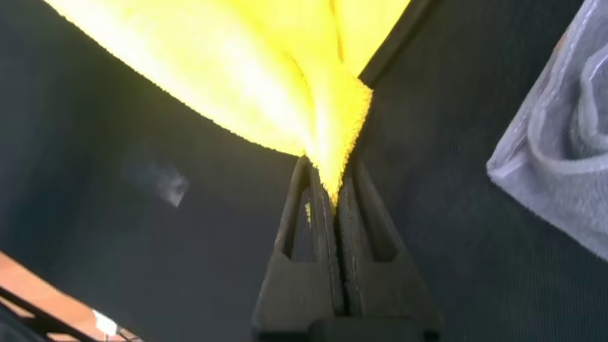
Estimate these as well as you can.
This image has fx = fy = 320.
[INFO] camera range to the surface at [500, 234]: 8 inches.
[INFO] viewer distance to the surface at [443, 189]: 8 inches.
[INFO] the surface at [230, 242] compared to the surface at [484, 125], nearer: The surface at [484, 125].
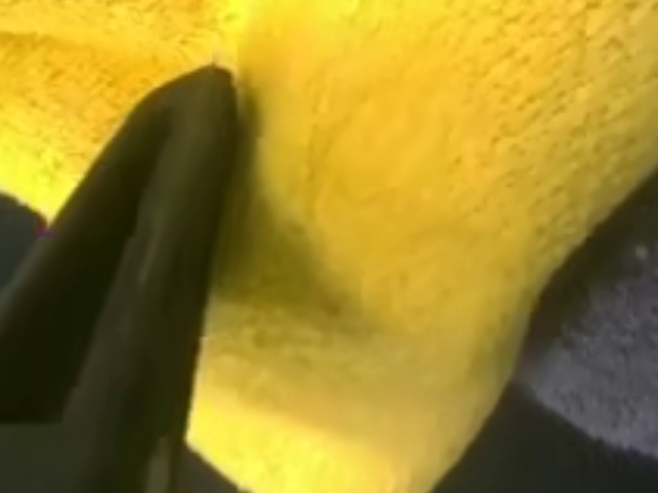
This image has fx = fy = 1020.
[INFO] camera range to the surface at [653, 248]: 5 inches.
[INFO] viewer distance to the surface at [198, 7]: 5 inches.
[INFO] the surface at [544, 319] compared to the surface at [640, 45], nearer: The surface at [640, 45].
